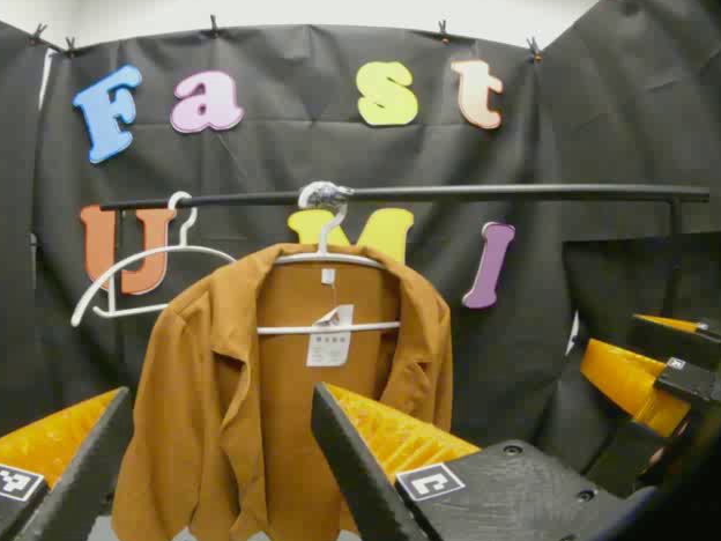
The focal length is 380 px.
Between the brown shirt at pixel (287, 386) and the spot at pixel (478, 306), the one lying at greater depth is the spot at pixel (478, 306).
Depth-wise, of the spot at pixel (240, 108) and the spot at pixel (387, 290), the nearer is the spot at pixel (387, 290).
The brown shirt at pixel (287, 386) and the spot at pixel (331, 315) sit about 114 millimeters from each other.
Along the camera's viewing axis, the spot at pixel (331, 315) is 441 millimeters out.
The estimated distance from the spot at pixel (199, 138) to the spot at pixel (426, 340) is 863 millimeters.
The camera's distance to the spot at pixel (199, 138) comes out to 900 millimeters.
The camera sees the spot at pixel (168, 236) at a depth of 883 millimeters.
